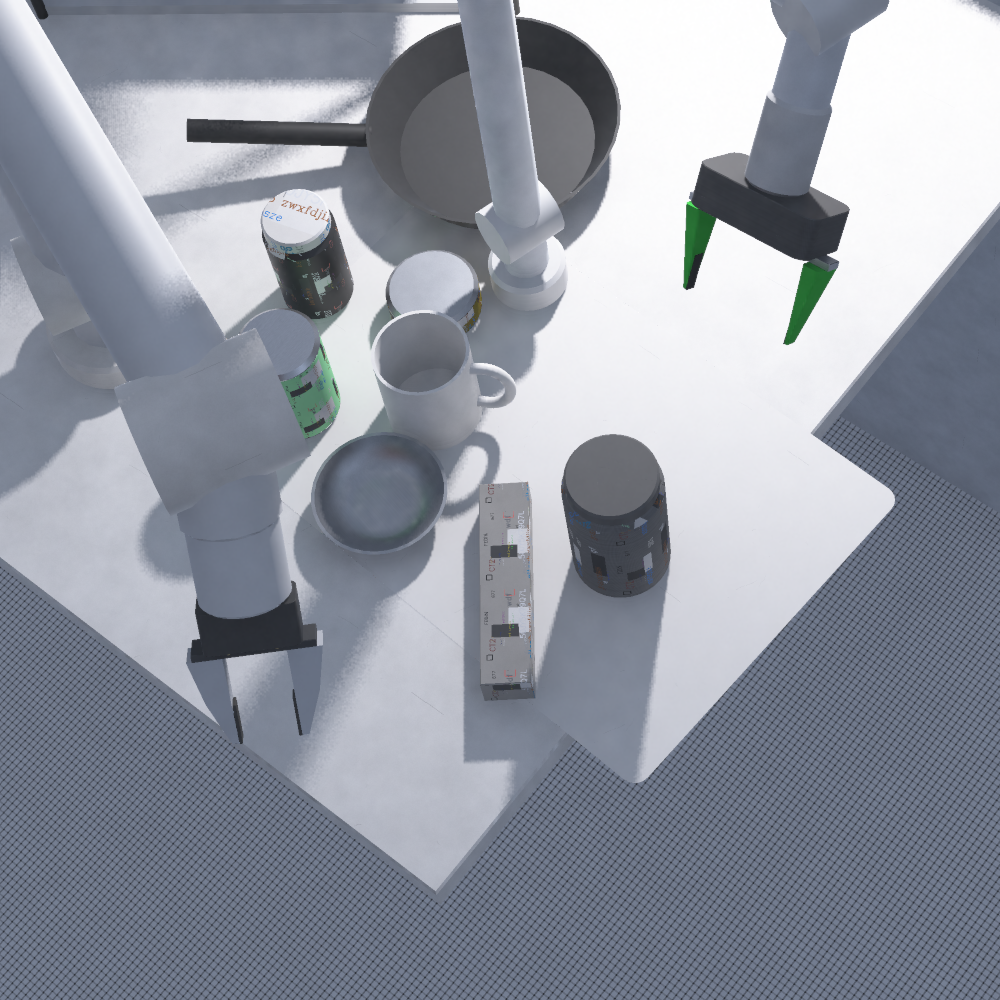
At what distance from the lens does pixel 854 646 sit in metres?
2.817

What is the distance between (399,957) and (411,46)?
117.3 centimetres

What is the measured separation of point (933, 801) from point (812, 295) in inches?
52.56

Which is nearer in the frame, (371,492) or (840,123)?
(371,492)

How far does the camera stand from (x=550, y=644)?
182.7cm

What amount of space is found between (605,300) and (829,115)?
20.26 inches

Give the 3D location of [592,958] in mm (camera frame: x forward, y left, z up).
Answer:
(2666, -113, -561)

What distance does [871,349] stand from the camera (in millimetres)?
1924

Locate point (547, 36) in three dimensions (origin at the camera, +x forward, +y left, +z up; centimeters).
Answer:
(207.9, -4.5, 44.3)

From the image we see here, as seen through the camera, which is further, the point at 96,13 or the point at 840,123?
the point at 96,13

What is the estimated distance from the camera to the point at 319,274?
6.350 feet

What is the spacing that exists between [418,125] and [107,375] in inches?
15.33

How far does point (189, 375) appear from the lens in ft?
4.607

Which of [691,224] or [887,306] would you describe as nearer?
[691,224]

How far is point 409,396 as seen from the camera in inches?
72.53

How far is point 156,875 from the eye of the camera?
109.31 inches

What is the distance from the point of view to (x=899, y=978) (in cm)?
261.5
